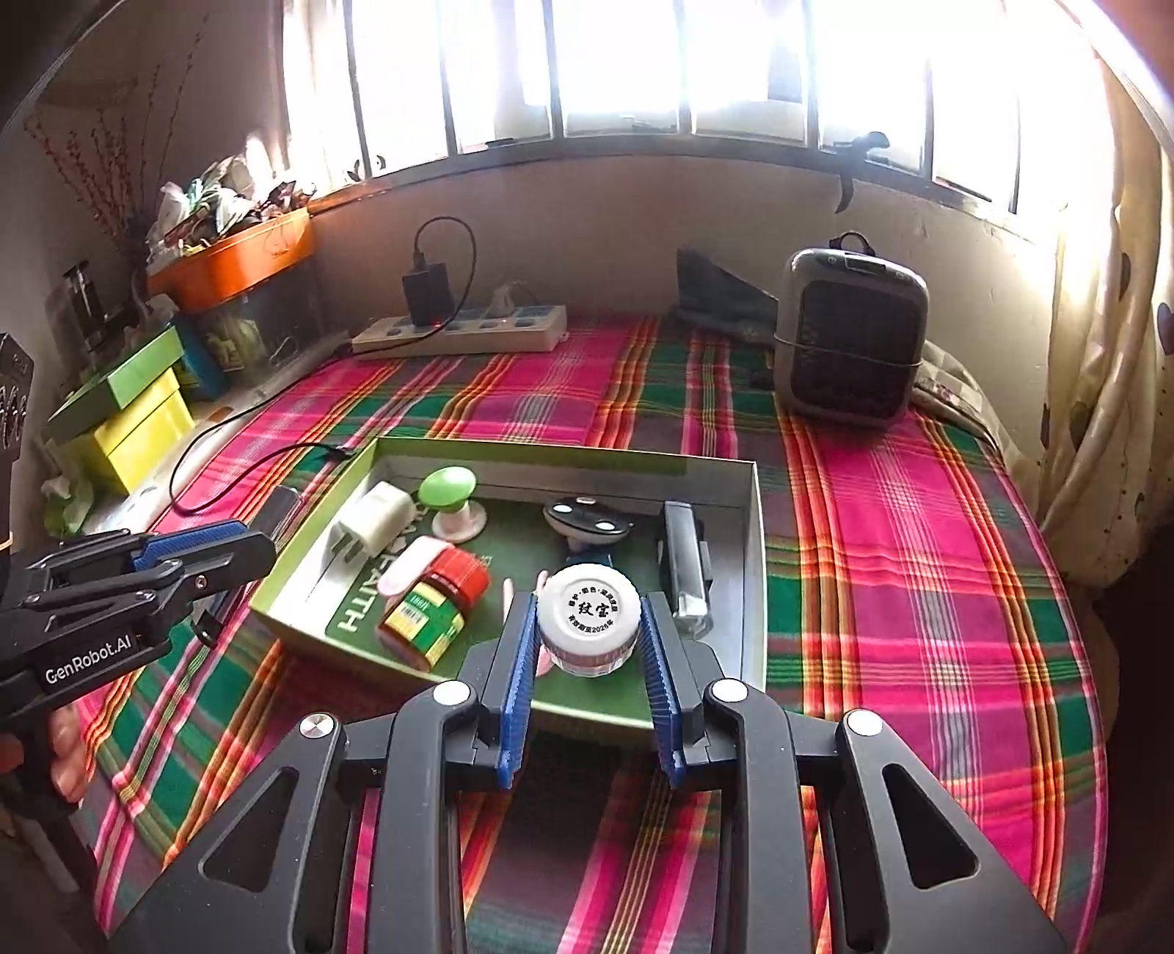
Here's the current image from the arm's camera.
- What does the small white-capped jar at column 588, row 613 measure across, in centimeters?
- 2.5 centimeters
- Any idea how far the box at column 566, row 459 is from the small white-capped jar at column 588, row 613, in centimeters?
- 15.7 centimeters
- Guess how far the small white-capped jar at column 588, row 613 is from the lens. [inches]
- 4.3 inches
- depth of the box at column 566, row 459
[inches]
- 10.2 inches
